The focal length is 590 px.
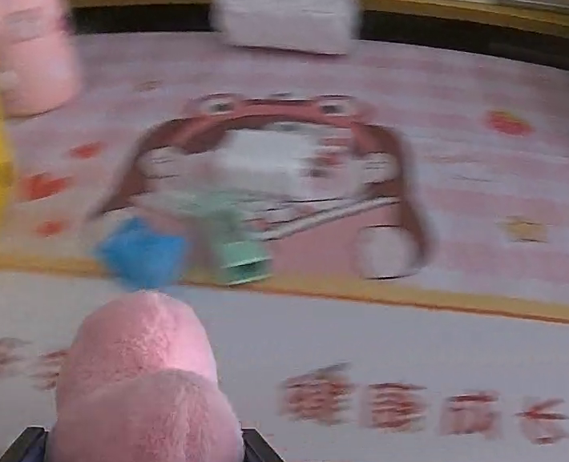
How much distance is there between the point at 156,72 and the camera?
1.731 feet

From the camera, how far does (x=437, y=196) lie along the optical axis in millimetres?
384

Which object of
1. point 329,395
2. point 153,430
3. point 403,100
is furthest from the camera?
point 403,100

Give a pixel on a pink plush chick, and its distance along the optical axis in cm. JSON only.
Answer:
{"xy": [139, 417], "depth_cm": 10.8}

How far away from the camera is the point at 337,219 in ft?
1.19

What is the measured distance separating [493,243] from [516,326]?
0.07 m

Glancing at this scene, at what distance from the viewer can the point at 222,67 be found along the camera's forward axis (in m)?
0.53

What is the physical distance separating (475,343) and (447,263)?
5.8 cm

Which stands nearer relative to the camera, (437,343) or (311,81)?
(437,343)

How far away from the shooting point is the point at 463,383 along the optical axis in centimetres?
27.3

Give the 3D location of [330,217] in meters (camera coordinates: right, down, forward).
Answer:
(0.028, -0.008, 0.365)

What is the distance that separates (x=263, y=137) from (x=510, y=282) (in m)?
0.18

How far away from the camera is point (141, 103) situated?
0.48 m

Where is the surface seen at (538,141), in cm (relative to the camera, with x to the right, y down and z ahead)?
(20.6, -7.4, 44.5)

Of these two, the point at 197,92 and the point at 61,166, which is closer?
the point at 61,166

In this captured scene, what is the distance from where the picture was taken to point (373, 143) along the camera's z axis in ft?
1.42

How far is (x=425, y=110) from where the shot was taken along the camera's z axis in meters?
0.47

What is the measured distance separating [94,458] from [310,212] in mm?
275

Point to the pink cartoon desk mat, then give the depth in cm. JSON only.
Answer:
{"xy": [438, 280], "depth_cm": 32.6}
